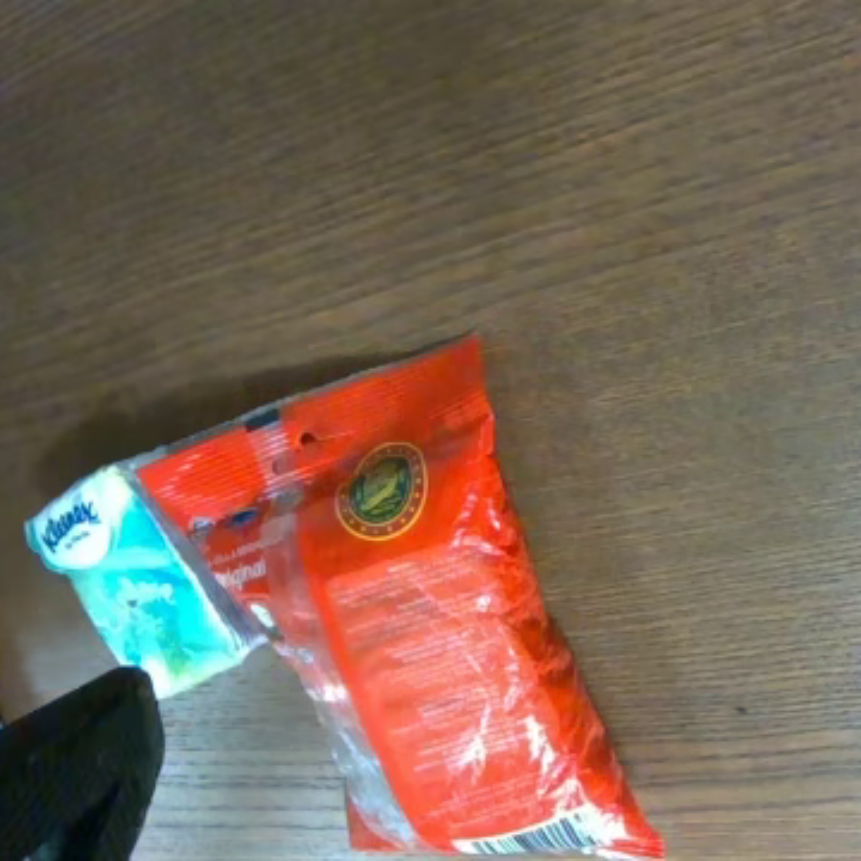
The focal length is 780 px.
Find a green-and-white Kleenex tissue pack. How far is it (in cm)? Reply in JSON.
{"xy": [180, 632], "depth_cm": 23.9}
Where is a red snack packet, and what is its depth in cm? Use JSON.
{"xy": [338, 491], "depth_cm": 21.7}
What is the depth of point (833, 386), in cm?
19.7
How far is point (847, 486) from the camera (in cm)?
20.3
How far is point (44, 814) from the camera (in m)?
0.073
